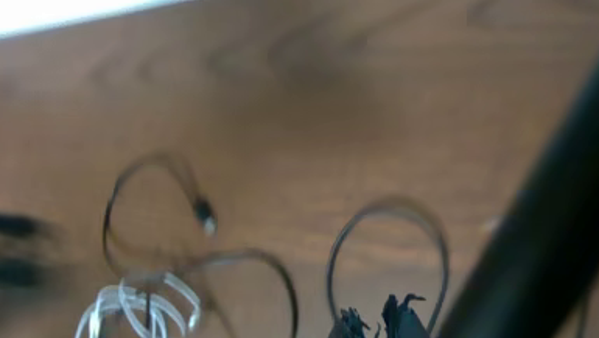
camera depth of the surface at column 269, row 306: 54.1 cm.
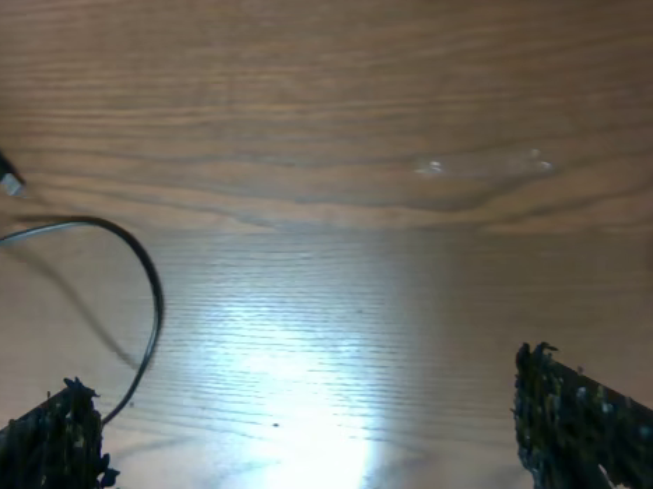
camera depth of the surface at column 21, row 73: 31.4 cm.
